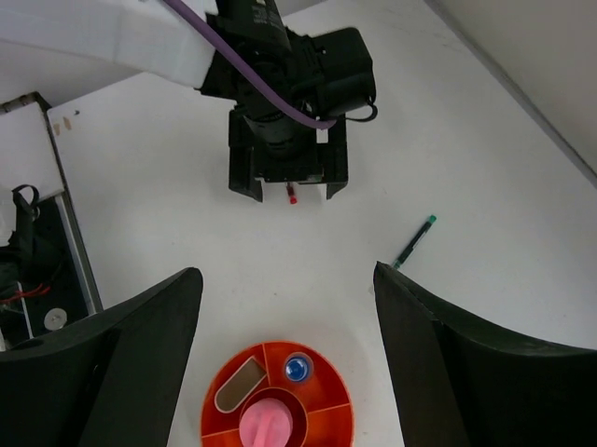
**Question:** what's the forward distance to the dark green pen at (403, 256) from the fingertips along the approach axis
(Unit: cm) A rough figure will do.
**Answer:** Looks like 20 cm.

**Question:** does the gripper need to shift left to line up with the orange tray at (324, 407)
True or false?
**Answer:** false

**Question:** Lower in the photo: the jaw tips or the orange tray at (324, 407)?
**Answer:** In the photo, the orange tray at (324, 407) appears lower than the jaw tips.

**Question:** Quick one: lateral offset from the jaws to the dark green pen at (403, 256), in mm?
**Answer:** Just about 144 mm to the right.

